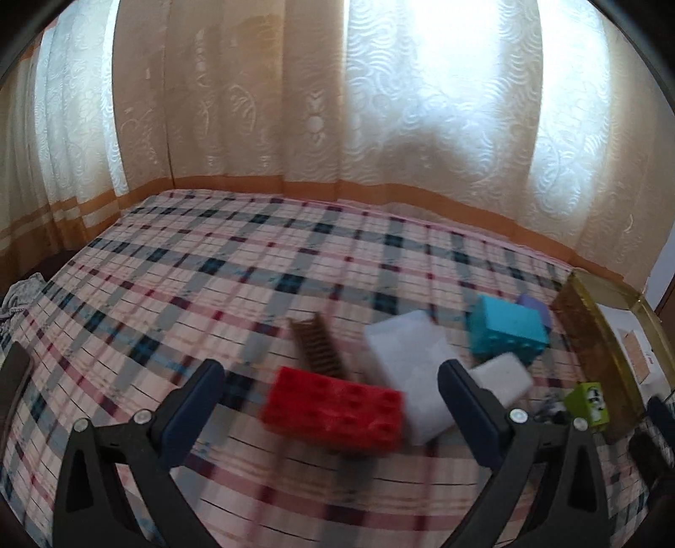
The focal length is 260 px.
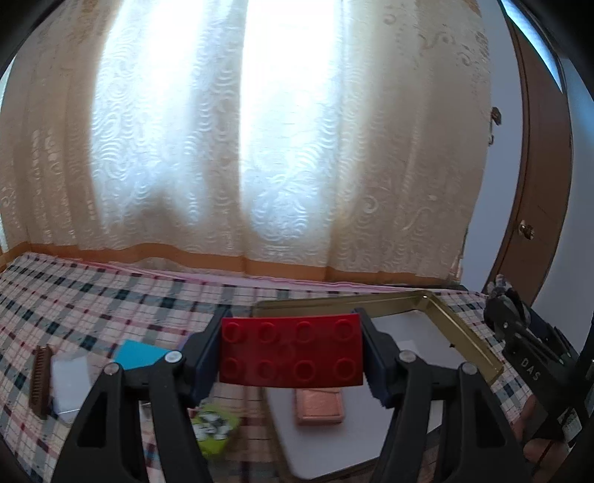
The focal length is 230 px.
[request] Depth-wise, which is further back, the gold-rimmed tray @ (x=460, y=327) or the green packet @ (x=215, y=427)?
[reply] gold-rimmed tray
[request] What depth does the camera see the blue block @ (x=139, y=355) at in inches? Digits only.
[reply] 6.7
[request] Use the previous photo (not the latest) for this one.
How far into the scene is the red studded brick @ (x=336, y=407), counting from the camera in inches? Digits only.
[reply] 4.1
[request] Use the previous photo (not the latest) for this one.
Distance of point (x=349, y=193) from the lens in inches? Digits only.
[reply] 13.6
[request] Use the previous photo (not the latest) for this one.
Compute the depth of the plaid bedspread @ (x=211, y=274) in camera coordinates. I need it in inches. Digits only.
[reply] 8.8
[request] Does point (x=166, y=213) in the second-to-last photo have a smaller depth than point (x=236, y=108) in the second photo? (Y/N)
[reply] N
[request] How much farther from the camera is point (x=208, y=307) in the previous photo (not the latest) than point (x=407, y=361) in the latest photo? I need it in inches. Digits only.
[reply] 4.9
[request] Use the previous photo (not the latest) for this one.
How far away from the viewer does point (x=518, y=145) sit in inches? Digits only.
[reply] 8.9
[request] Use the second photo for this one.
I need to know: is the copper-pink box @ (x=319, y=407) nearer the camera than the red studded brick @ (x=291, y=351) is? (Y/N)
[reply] N
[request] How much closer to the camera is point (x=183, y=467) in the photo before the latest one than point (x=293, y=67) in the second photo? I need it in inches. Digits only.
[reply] 5.0
